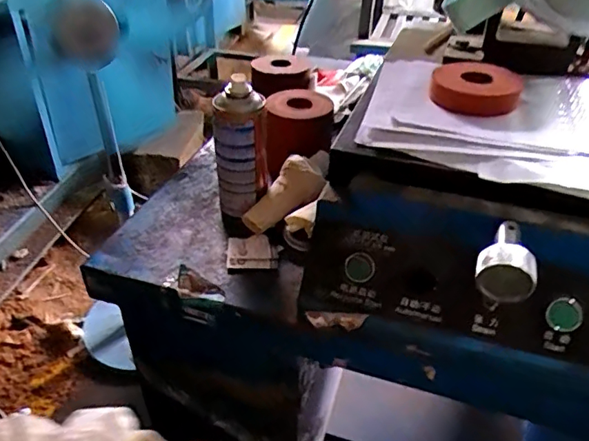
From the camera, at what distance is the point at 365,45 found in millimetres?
1774

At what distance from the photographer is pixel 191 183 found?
2.438ft

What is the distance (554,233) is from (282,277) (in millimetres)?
285

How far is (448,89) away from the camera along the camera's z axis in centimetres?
55.3

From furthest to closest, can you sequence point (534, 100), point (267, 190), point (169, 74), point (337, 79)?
point (169, 74), point (337, 79), point (267, 190), point (534, 100)

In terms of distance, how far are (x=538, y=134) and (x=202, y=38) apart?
6.123 ft

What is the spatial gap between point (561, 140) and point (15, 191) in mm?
1466

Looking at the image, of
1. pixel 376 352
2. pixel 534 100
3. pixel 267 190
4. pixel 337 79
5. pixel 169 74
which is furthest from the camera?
pixel 169 74

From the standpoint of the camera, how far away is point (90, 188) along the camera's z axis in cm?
162.4

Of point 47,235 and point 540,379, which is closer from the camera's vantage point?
point 540,379

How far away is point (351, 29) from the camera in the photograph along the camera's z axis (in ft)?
7.882

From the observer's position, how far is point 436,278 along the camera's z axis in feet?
1.574

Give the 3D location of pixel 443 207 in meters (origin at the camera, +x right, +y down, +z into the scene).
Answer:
(0.138, -0.012, 0.474)

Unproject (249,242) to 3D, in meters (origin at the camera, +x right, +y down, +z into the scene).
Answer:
(-0.056, 0.027, 0.640)

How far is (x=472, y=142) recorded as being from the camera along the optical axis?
0.508 meters

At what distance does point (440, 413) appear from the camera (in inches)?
40.04

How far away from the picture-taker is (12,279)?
4.694 ft

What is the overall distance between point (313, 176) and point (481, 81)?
226 millimetres

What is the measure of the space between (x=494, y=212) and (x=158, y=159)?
4.380 ft

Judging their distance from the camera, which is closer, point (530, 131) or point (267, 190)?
point (530, 131)

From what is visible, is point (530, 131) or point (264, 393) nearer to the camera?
point (530, 131)

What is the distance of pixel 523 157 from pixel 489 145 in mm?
34

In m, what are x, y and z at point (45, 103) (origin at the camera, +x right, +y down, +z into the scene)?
(-0.495, -0.234, 1.017)
